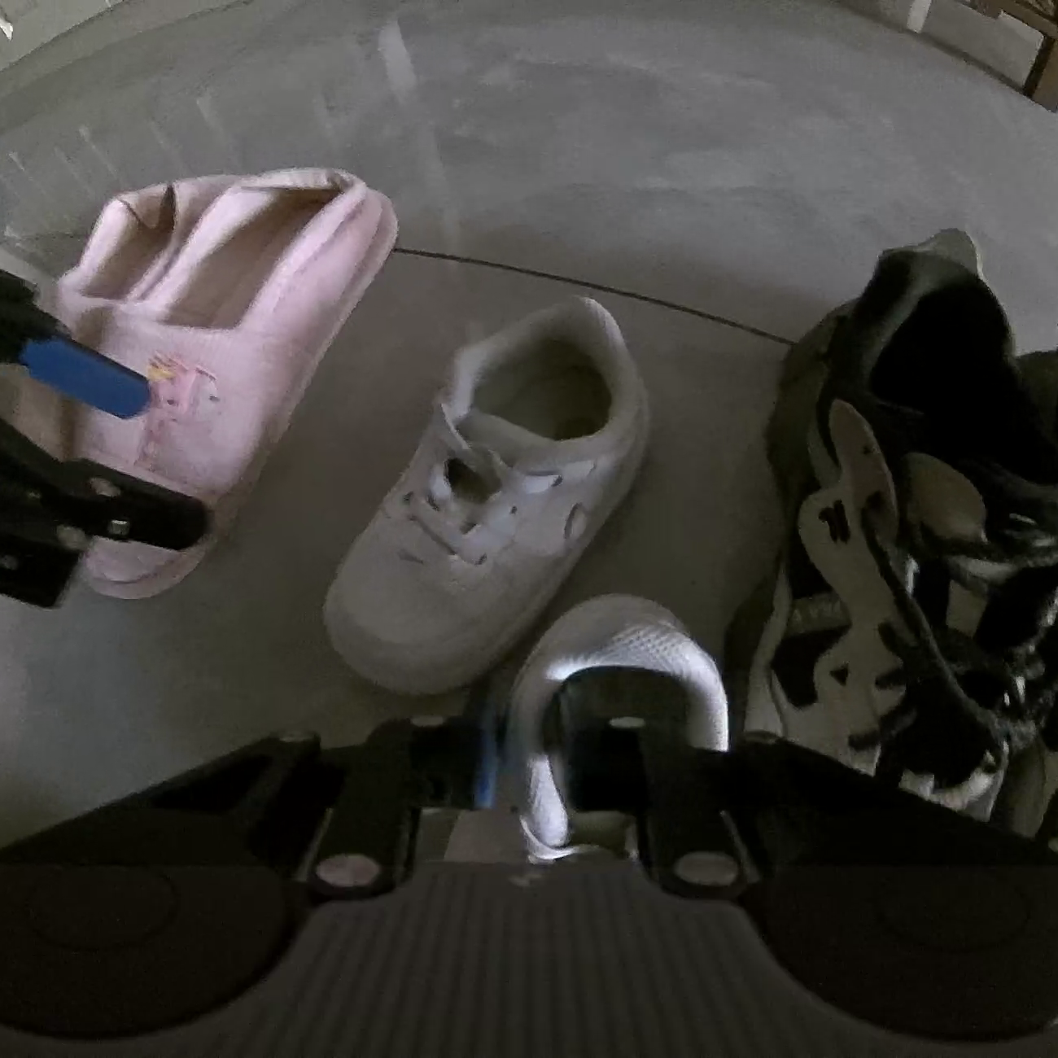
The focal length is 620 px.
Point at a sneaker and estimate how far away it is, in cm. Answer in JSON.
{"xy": [529, 453], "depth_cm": 20.1}
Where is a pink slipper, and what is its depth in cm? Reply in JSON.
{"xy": [212, 369], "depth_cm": 21.8}
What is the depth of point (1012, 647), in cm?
15.2
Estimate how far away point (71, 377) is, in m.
0.163
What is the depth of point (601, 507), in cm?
22.5
